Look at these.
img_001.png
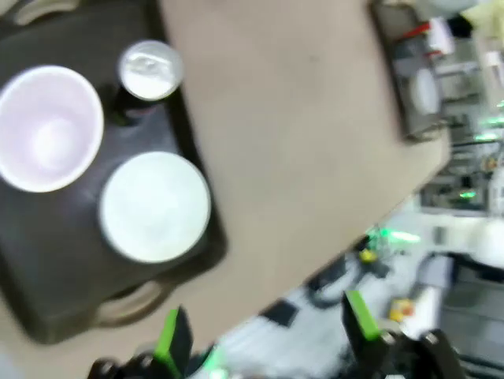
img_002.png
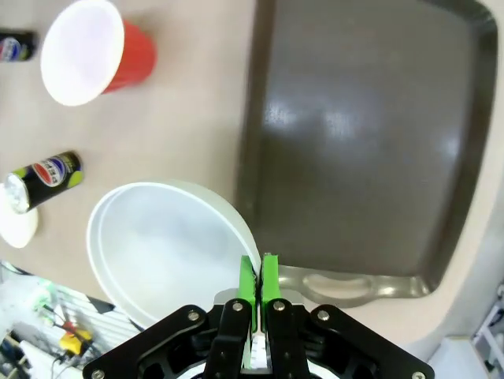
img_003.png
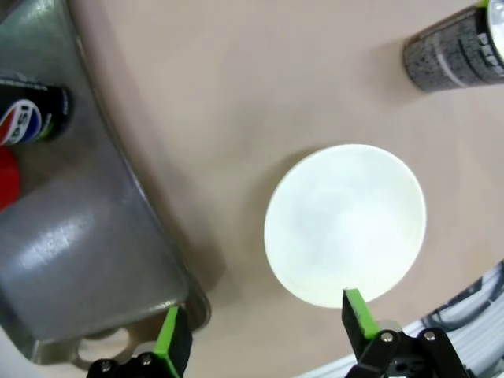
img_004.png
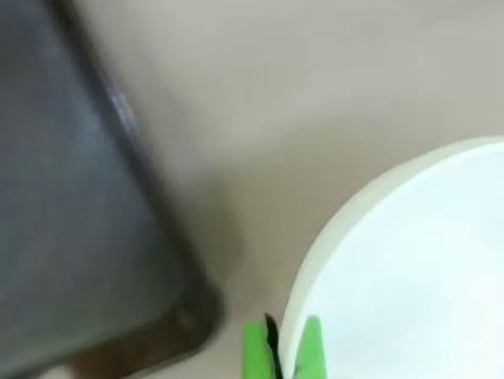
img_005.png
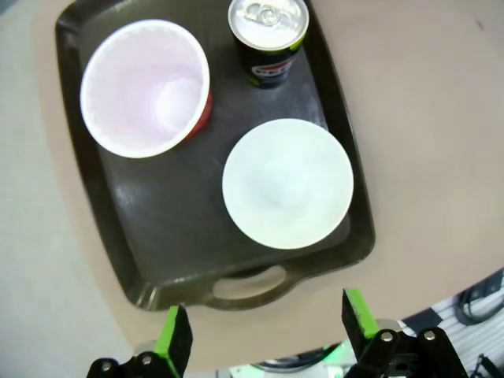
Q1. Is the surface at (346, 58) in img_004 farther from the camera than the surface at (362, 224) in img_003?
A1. Yep.

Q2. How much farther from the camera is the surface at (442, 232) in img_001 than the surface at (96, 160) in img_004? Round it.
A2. 45 cm.

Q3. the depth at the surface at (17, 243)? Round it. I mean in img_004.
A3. Around 28 cm.

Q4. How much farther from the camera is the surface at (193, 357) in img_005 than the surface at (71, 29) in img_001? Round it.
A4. 8 cm.

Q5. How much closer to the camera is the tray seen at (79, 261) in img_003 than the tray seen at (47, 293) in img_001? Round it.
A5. 5 cm.

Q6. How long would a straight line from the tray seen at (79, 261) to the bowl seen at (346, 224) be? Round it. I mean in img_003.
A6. Around 22 cm.

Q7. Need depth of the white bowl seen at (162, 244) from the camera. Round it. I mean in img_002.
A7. Around 18 cm.

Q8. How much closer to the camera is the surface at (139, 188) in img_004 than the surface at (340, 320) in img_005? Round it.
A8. 5 cm.

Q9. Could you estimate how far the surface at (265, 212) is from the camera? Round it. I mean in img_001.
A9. Around 43 cm.

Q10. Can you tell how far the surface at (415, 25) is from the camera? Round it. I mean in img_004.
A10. Around 30 cm.

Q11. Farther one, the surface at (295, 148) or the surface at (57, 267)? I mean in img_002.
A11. The surface at (57, 267).

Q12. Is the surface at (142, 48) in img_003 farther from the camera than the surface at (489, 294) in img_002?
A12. Nope.

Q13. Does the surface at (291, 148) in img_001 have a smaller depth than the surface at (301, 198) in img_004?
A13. Nope.

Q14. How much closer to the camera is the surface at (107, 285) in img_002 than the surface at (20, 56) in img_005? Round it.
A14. 8 cm.

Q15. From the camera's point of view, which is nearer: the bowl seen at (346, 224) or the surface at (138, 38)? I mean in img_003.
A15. The surface at (138, 38).

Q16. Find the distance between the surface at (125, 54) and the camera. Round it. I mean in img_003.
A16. Around 18 cm.

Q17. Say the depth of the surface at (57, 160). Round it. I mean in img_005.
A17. Around 28 cm.

